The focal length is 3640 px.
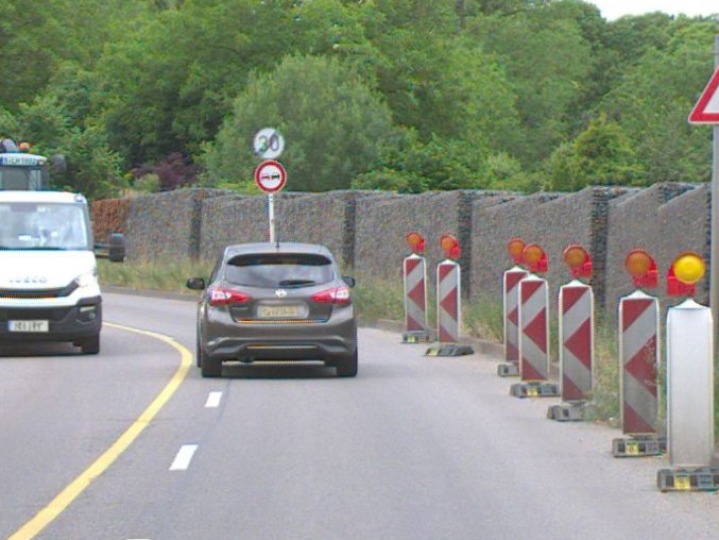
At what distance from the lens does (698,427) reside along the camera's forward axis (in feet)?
78.1

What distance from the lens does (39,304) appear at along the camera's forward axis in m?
48.2

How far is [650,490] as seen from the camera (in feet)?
78.3

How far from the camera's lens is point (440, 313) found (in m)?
50.8

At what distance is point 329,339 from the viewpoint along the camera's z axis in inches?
1584

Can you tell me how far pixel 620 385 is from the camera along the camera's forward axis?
32.4 meters
